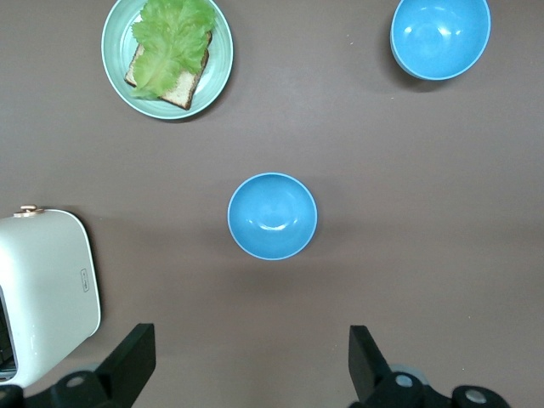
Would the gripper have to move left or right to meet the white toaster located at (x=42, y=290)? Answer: Left!
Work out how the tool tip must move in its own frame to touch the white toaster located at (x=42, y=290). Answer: Left by 30.6 centimetres, then down by 7.5 centimetres, then forward by 27.5 centimetres
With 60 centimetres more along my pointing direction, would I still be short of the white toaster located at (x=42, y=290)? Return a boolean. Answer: False
